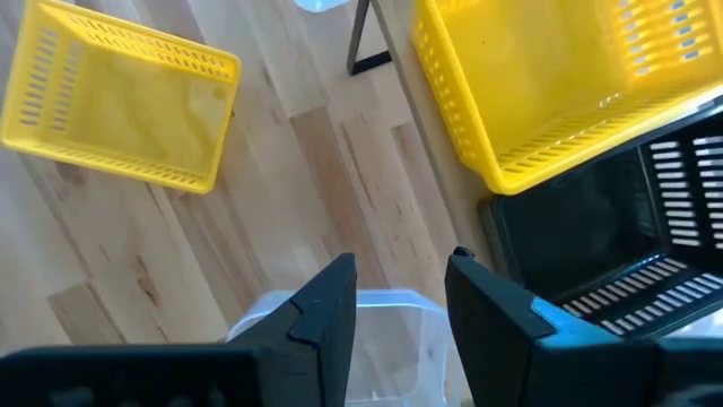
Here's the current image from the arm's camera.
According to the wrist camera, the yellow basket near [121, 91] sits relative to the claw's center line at 37 mm up.
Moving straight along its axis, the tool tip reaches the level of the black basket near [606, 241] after 144 mm.
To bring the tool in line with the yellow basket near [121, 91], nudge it left.
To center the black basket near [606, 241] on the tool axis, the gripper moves 164 mm right and 63 mm down.
